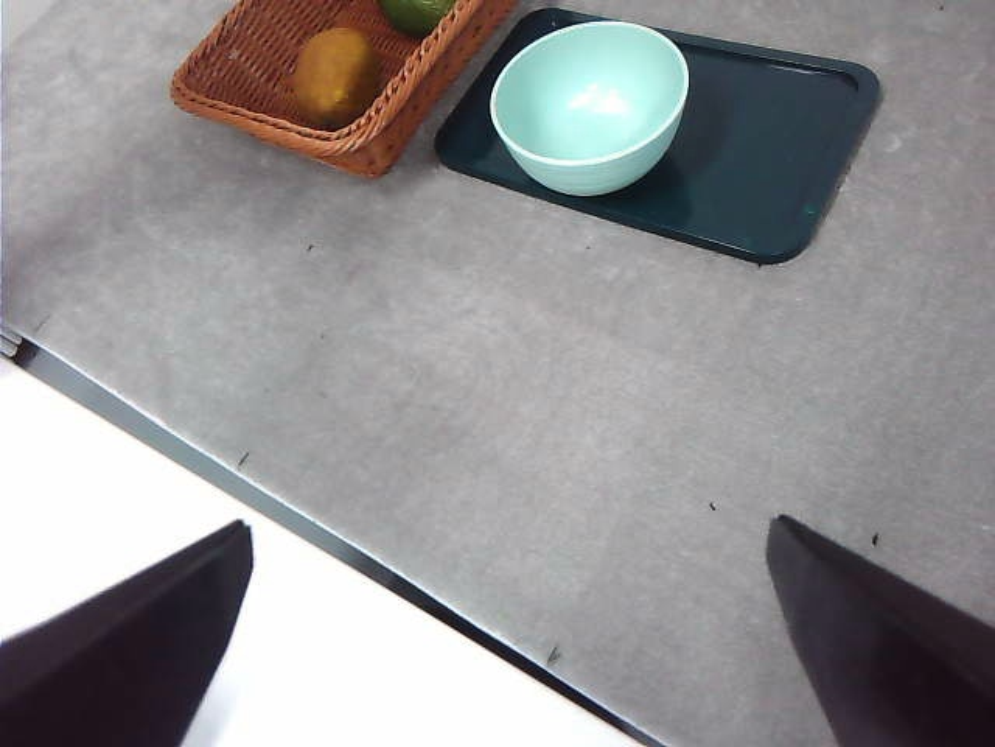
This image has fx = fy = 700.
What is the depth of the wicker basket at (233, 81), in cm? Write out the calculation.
Actual size ≈ 19.7 cm
Opposite edges: (171, 87), (445, 87)
Apparent size = 445 - 171 = 274 px
Distance from the camera = focal length × actual size / apparent size = 700 × 19.7 / 274 = 50.3 cm
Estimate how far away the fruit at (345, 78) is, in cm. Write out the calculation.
Actual size ≈ 6.0 cm
Opposite edges: (293, 78), (378, 78)
Apparent size = 378 - 293 = 85 px
Distance from the camera = focal length × actual size / apparent size = 700 × 6.0 / 85 = 49.4 cm
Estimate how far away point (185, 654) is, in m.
0.102
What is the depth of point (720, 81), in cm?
47.9
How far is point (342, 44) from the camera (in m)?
0.494
